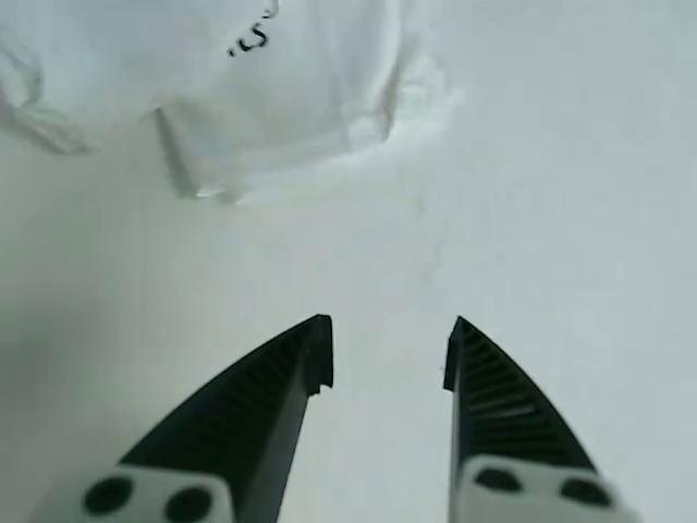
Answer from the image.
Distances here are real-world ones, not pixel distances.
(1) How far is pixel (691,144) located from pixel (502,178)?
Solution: 12.1 centimetres.
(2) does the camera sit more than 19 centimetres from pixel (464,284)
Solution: Yes.
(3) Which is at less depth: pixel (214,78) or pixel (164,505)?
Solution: Pixel (164,505).
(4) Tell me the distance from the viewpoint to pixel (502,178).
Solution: 27.1 centimetres.
